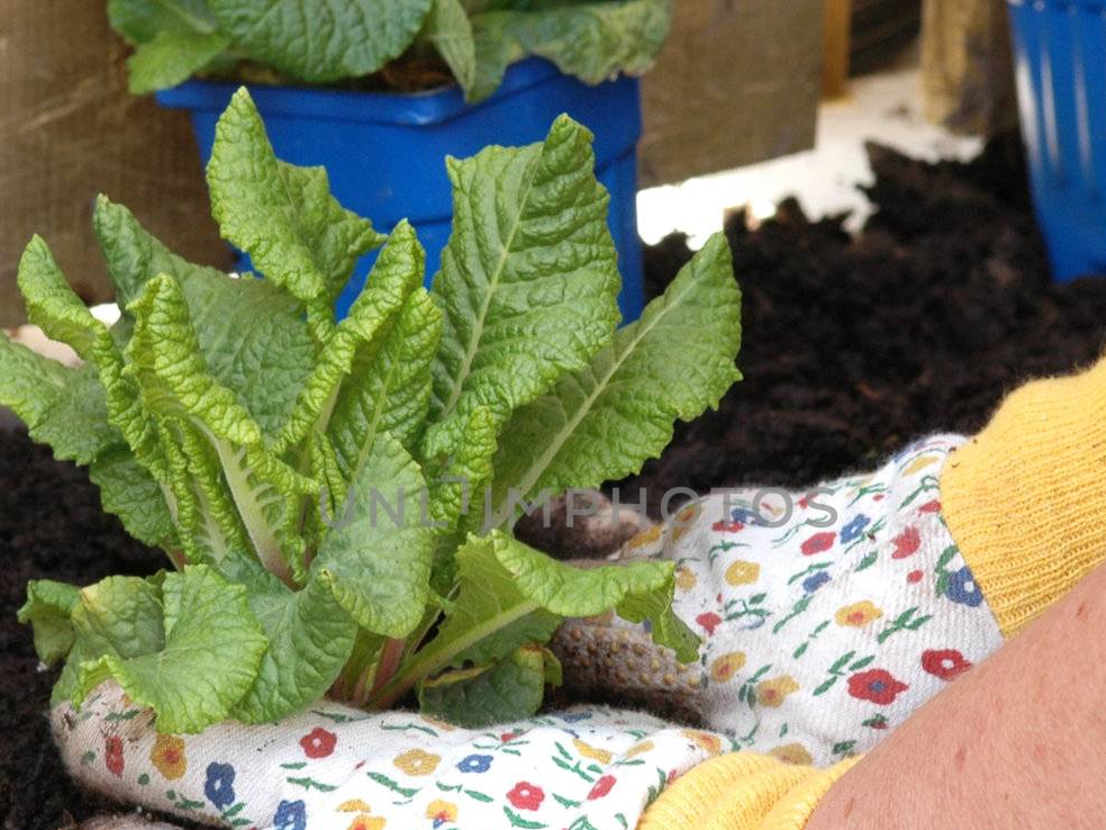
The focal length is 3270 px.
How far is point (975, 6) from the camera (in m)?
1.429
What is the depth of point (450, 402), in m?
0.847
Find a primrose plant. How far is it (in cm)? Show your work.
Pixel: (350, 435)
Edge pixels: (34, 586), (732, 342)
Size in the image = sqrt((732 - 34)**2 + (586 - 342)**2) = 739 px
Physical size ~ 18.9 cm
Depth = focal length * physical size / size in the image = 3270 * 18.9 / 739 = 83.6 cm
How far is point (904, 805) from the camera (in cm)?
72.1
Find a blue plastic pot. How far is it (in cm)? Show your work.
Pixel: (429, 133)
Edge pixels: (160, 101), (634, 165)
Size in the image = sqrt((634 - 160)**2 + (165 - 101)**2) = 478 px
Physical size ~ 15.3 cm
Depth = focal length * physical size / size in the image = 3270 * 15.3 / 478 = 104.7 cm
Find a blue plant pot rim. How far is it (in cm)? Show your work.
Pixel: (357, 98)
Edge pixels: (160, 101), (565, 75)
Size in the image = sqrt((565 - 160)**2 + (101 - 75)**2) = 406 px
Physical size ~ 12.9 cm
Depth = focal length * physical size / size in the image = 3270 * 12.9 / 406 = 103.9 cm
